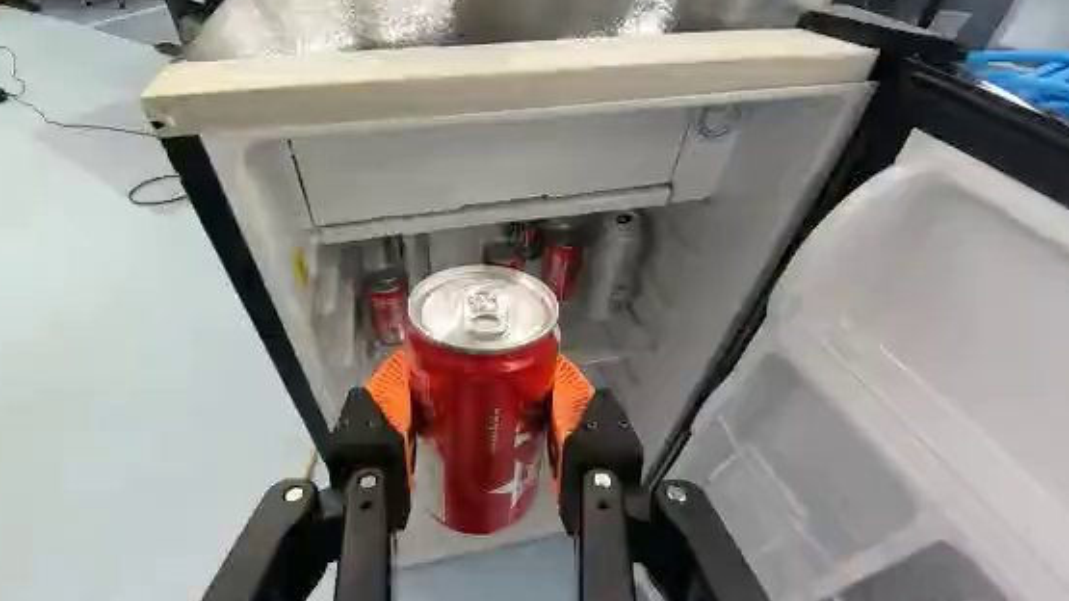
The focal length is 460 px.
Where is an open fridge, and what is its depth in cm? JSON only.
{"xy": [513, 79], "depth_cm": 25.6}
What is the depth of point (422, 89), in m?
0.251
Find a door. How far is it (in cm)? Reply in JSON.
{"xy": [987, 297], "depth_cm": 25.8}
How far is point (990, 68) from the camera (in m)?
2.324
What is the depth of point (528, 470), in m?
0.196
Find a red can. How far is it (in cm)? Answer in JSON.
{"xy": [484, 432], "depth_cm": 17.5}
